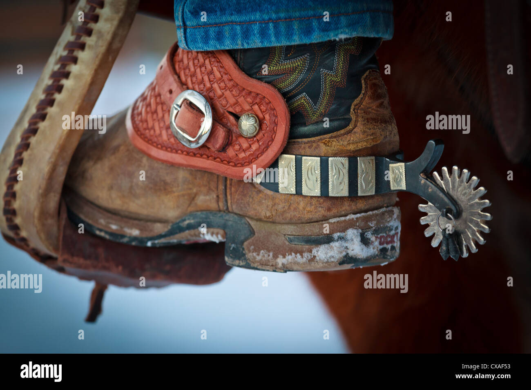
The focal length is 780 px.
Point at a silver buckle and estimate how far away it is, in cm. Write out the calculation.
Pixel: (204, 125)
Edge pixels: (189, 89), (193, 147)
Span in pixels = sqrt((193 - 189)**2 + (147 - 89)**2) = 58 px
Physical span ~ 3.3 cm
Depth = focal length * physical span / span in pixels = 780 * 3.3 / 58 = 44.4 cm
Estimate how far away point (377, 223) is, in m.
0.45
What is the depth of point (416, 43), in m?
0.51
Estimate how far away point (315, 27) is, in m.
0.41
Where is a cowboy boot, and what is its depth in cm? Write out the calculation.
Pixel: (235, 151)
Edge pixels: (68, 173), (398, 146)
Span in pixels = sqrt((398 - 68)**2 + (173 - 146)**2) = 331 px
Physical span ~ 18.8 cm
Depth = focal length * physical span / span in pixels = 780 * 18.8 / 331 = 44.3 cm
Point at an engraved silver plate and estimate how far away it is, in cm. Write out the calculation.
Pixel: (311, 176)
Edge pixels: (311, 157), (312, 196)
Span in pixels = sqrt((312 - 311)**2 + (196 - 157)**2) = 39 px
Physical span ~ 2.2 cm
Depth = focal length * physical span / span in pixels = 780 * 2.2 / 39 = 44.0 cm
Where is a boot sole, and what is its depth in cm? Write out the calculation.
Pixel: (258, 237)
Edge pixels: (69, 218), (398, 248)
Span in pixels = sqrt((398 - 69)**2 + (248 - 218)**2) = 330 px
Physical span ~ 19.1 cm
Depth = focal length * physical span / span in pixels = 780 * 19.1 / 330 = 45.1 cm
